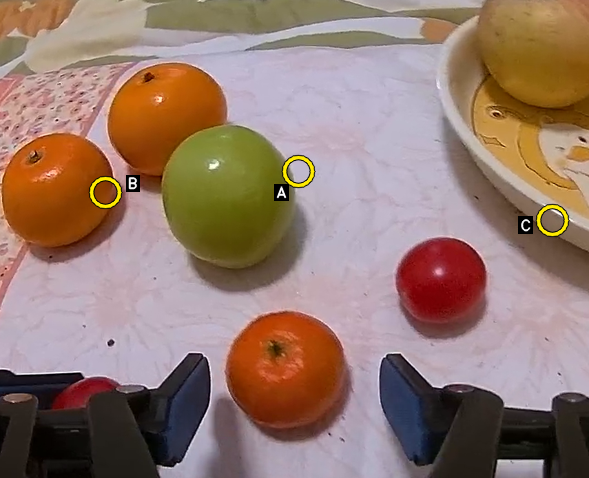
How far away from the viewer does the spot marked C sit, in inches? approx. 6.7 inches
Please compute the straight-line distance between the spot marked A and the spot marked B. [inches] approx. 3.6 inches
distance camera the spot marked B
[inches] approx. 9.1 inches
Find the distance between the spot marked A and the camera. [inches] approx. 9.6 inches
